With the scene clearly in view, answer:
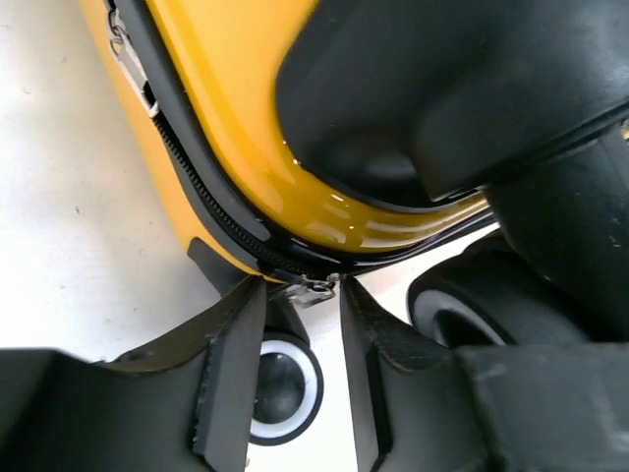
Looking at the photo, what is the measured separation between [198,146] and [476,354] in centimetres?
10.0

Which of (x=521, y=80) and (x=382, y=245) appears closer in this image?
(x=521, y=80)

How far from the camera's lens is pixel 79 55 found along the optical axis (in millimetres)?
248

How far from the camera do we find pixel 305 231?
118 mm

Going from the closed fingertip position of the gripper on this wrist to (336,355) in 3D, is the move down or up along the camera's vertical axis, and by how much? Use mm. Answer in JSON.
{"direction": "down", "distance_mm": 62}

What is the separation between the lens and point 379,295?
293mm

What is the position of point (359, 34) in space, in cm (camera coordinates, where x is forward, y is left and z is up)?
(7.3, -0.8, 4.0)

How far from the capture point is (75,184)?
225 millimetres

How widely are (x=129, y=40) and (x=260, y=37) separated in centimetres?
5.2

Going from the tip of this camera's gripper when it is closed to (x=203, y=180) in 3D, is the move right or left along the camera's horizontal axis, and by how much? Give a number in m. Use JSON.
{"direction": "left", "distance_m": 0.030}

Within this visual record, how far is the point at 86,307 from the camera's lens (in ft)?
0.687

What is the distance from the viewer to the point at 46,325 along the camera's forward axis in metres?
0.199

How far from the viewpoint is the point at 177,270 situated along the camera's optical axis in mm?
236

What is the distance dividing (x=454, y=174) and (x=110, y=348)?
0.205m

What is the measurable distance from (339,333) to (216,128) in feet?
0.639

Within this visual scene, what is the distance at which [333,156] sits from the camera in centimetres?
9.3

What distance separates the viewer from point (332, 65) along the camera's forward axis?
79mm

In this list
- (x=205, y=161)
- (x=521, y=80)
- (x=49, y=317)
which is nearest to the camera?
(x=521, y=80)

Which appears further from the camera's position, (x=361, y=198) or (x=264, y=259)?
(x=264, y=259)

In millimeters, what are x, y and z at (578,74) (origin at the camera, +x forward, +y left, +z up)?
(60, -41, 26)

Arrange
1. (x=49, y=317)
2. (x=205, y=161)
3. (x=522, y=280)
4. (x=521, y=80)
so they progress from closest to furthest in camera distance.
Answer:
(x=521, y=80) < (x=522, y=280) < (x=205, y=161) < (x=49, y=317)

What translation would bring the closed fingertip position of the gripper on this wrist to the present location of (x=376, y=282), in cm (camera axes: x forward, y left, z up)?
(14.7, -5.2, -1.5)

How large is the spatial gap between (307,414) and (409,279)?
0.465ft

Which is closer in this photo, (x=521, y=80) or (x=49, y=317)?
(x=521, y=80)

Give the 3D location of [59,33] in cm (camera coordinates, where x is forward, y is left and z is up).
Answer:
(24.7, 16.7, 13.5)

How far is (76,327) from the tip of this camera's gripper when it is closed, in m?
0.139

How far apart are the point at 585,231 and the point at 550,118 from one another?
0.023m
